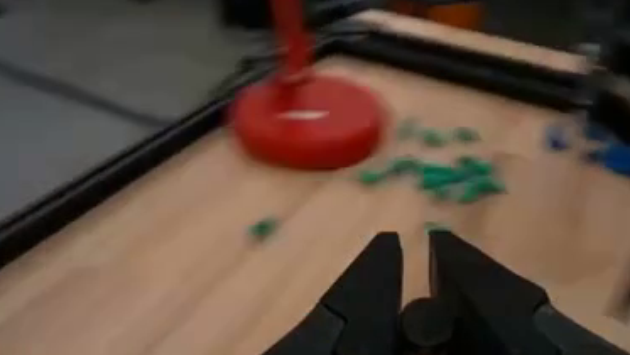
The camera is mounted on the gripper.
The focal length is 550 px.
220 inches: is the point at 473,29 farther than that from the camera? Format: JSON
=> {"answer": false}
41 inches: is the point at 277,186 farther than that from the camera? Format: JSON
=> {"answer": false}
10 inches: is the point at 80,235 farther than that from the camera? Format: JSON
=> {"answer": true}
